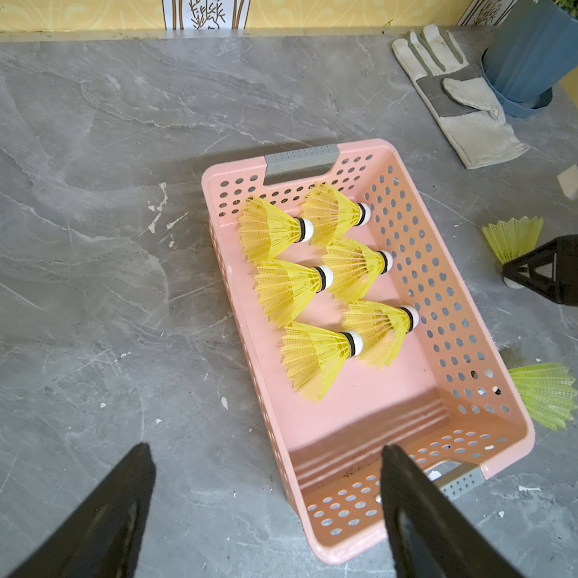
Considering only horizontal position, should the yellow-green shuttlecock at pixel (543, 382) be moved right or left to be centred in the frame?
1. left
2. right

1

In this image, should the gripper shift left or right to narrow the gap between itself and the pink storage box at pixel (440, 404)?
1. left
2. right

2

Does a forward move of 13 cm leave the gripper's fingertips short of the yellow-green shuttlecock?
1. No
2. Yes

2

